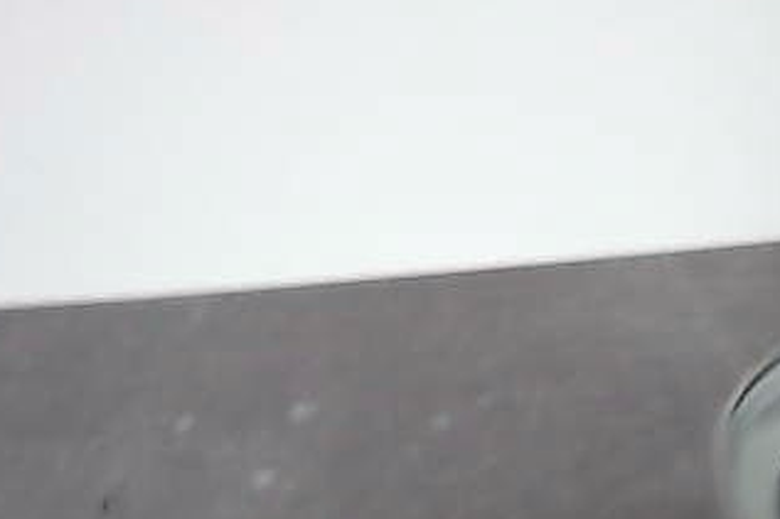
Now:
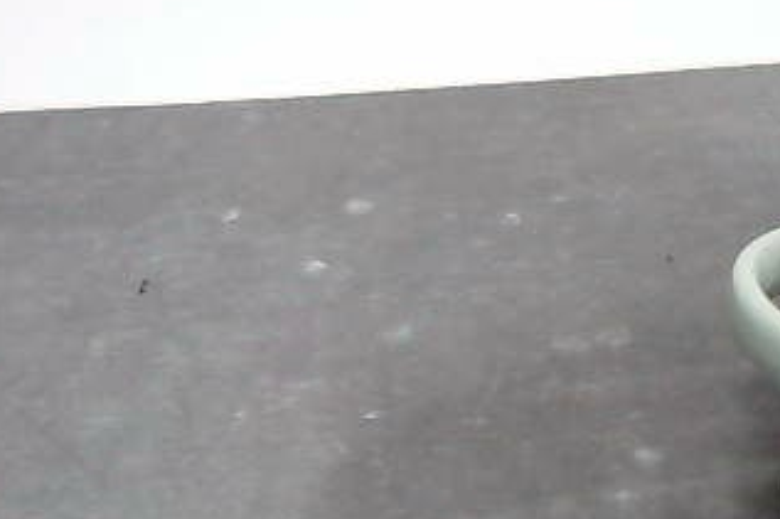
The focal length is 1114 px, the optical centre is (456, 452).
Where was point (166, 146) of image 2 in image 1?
[120, 346]
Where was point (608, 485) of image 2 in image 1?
out of view
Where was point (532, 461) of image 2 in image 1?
out of view
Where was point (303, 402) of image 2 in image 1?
out of view
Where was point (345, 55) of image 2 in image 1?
[285, 251]
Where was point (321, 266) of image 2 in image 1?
[269, 478]
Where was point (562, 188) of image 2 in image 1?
[486, 389]
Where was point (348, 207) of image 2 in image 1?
[292, 412]
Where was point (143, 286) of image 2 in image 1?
[106, 503]
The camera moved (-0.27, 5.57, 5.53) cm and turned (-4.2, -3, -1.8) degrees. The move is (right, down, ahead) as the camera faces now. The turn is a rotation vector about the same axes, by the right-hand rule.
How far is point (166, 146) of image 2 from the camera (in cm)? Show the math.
Match in image 1: (120, 346)
Lens distortion: small
With the camera's turn undone = (120, 346) rotated by (4.2, 3, 1.8) degrees = (184, 255)
Shift in y = 255 - 146 = 109 px
Pixels from centre = 255 - 452 = -197 px
Depth = (focal length * move down - pixels from centre * move ahead) / shift = (1114 * 5.57 - (-197) * 5.53) / 109 = (6204.98 - (-1089.41)) / 109 = 7294.39 / 109 = 66.9 cm
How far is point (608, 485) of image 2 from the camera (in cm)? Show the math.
Match in image 1: out of view, so can't triangulate
Estimated depth ~ 36.4 cm
